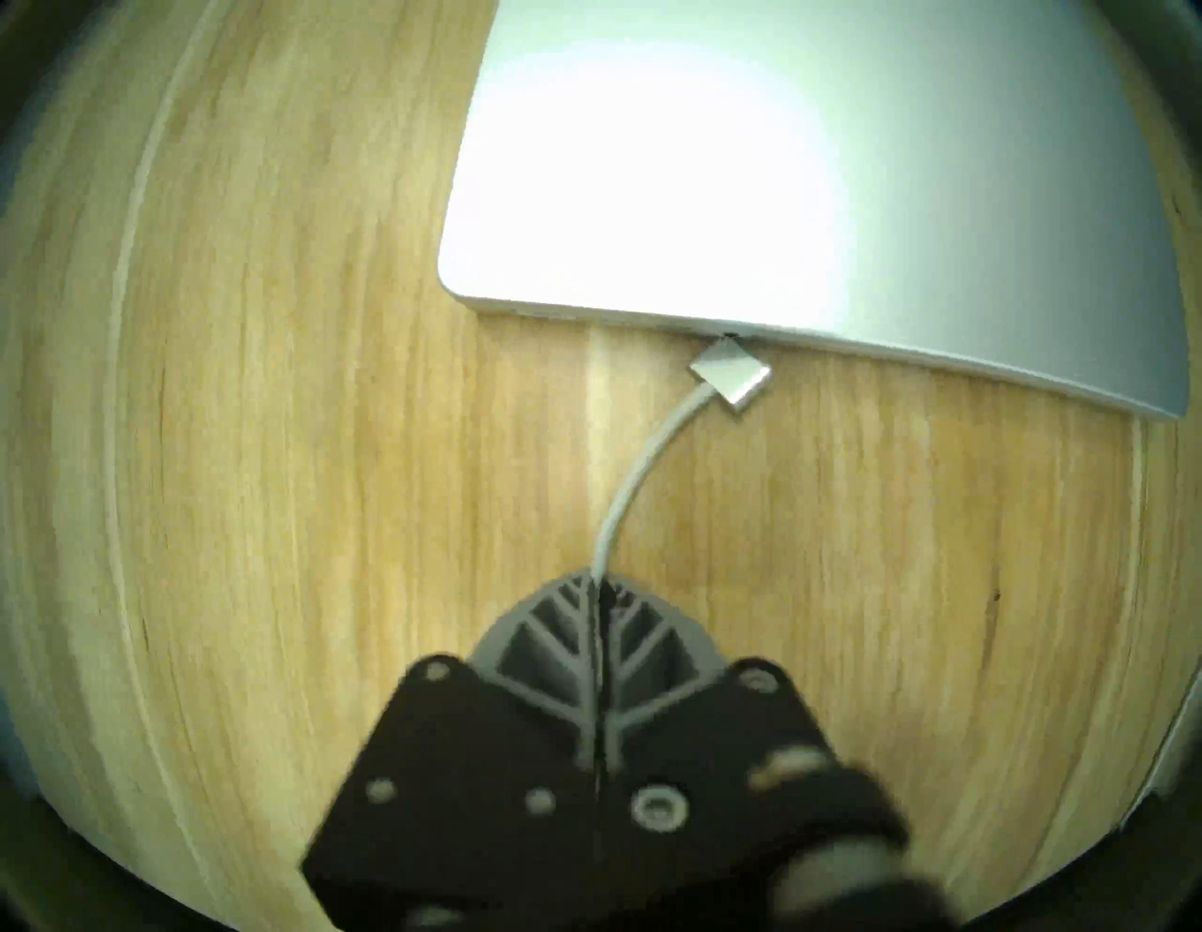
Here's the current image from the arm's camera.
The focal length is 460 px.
| the flat silver-white connector at column 729, row 376 to the MacBook at column 749, row 182 straight line (cm) | 4.6 |
| the flat silver-white connector real width (cm) | 1.6 |
| the flat silver-white connector depth from viewpoint (cm) | 11.0 |
